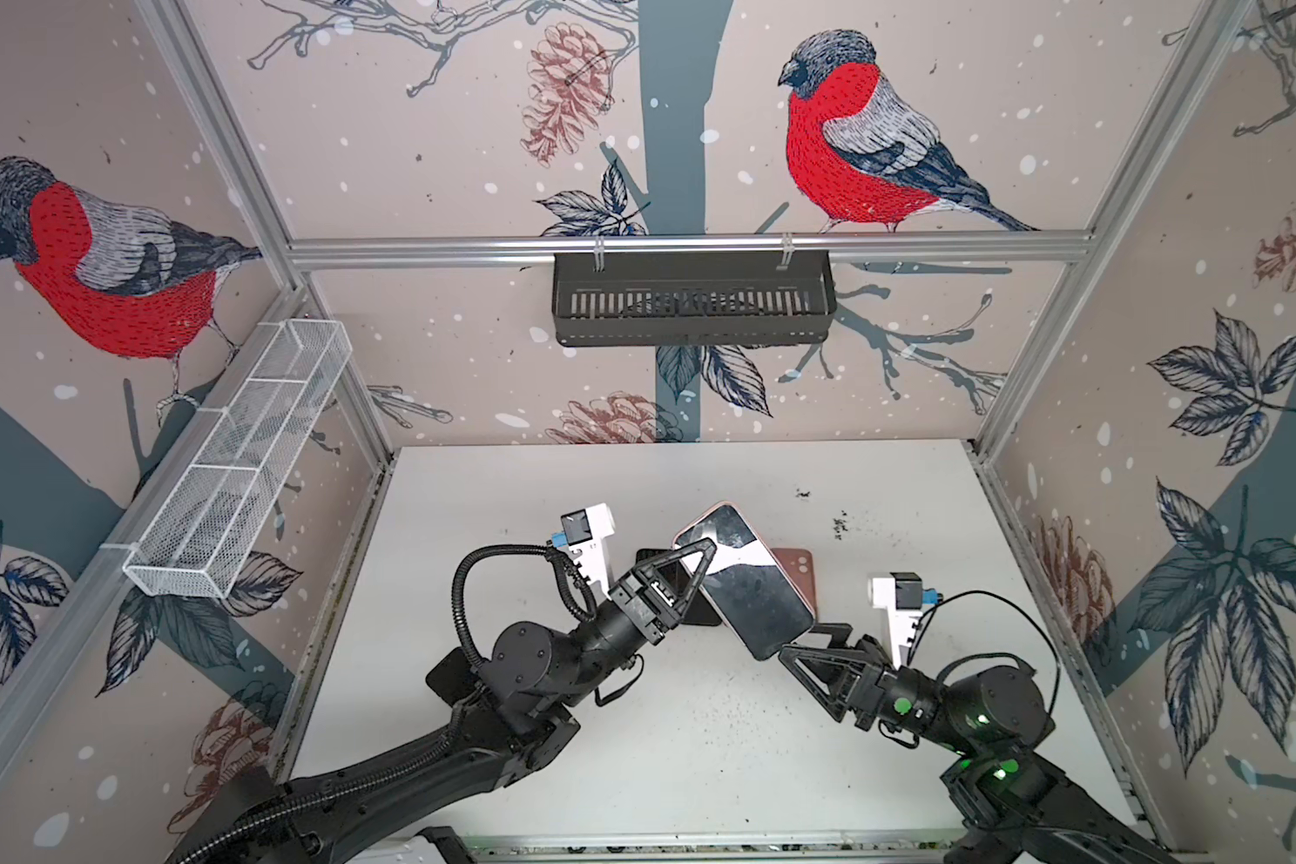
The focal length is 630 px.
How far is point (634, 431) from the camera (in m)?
1.270
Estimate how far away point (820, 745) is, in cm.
87.5
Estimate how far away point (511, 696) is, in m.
0.520
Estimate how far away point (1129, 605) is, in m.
0.895
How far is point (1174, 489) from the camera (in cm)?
81.1
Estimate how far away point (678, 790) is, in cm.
83.4
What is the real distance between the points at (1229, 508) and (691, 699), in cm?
69.5
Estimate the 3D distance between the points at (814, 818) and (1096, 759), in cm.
40.9
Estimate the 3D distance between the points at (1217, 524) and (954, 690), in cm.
45.5
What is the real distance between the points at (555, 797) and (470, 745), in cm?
34.4
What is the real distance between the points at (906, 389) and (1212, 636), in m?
0.613
